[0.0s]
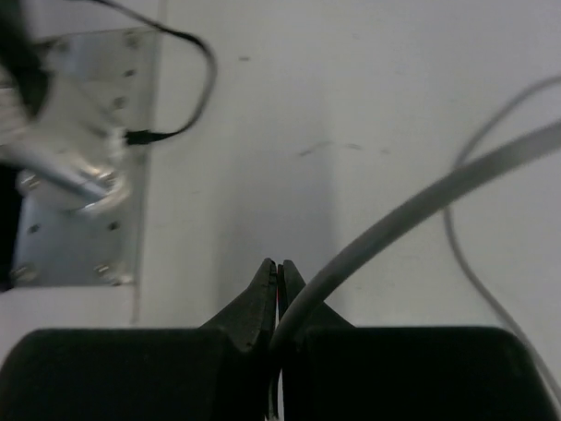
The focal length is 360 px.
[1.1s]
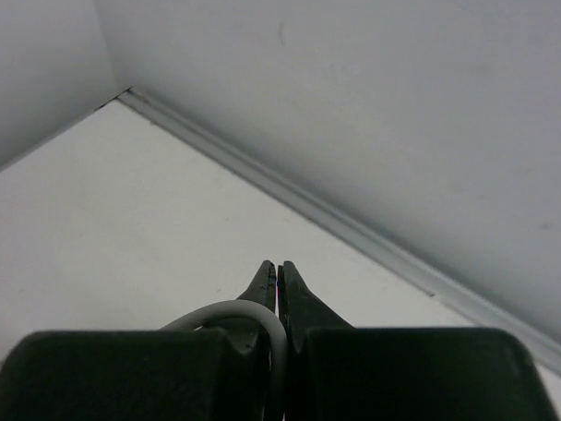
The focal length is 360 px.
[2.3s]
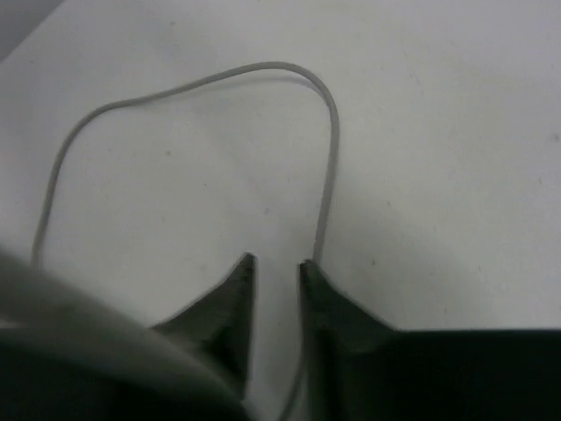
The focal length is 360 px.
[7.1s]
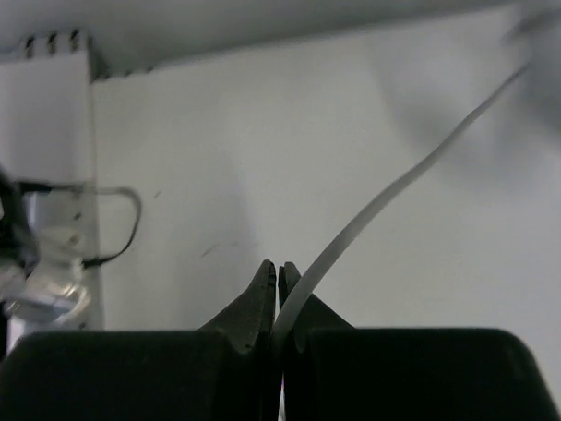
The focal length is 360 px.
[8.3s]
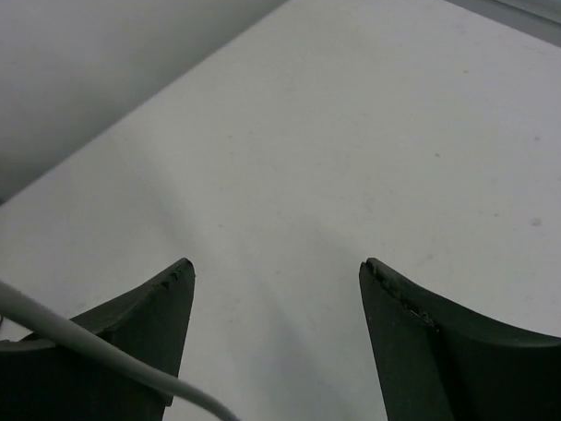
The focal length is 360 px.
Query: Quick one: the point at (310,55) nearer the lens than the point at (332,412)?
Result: no
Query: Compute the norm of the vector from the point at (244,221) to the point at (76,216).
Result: 9.5 in
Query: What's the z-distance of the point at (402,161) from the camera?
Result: 13.4 in
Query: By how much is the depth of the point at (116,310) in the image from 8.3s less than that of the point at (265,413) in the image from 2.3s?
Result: 2.3 in
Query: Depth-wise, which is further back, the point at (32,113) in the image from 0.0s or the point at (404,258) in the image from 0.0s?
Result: the point at (404,258) in the image from 0.0s
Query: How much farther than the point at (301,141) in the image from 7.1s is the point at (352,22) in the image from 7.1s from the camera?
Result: 5.4 in
